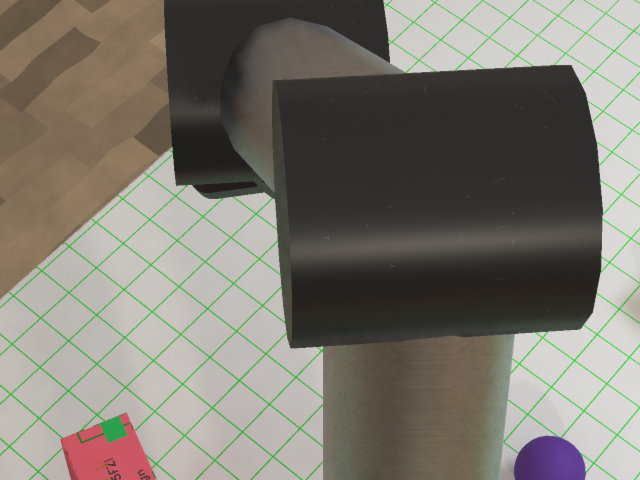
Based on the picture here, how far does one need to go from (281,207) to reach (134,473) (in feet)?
1.06

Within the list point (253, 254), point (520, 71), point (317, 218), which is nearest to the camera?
point (317, 218)

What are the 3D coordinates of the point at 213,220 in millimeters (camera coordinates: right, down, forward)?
(-72, -13, 1060)

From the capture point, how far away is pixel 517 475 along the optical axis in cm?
93.8

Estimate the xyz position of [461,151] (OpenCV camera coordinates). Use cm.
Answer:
(4.1, -2.6, 45.9)

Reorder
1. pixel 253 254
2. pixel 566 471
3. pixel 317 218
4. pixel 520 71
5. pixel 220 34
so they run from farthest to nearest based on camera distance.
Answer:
pixel 253 254 > pixel 566 471 > pixel 220 34 > pixel 520 71 > pixel 317 218

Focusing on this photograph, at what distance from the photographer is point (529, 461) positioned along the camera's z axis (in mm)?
930

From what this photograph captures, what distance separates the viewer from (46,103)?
213.4cm

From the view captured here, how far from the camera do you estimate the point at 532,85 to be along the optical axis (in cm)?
47.6

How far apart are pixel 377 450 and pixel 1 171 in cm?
161.1

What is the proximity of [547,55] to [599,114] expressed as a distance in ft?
0.20

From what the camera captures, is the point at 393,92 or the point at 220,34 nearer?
the point at 393,92

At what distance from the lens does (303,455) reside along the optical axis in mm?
969

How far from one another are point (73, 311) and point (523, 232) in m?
0.60

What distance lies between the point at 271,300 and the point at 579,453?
225 millimetres

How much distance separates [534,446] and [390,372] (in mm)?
450

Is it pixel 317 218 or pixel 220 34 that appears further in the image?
pixel 220 34

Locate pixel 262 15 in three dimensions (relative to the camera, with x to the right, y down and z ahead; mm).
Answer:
(-24, -94, 655)

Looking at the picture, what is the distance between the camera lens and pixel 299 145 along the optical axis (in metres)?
0.46

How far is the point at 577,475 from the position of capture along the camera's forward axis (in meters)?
0.93

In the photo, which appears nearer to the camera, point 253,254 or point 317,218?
point 317,218

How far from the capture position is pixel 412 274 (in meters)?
0.46

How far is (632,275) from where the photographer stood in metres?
1.04
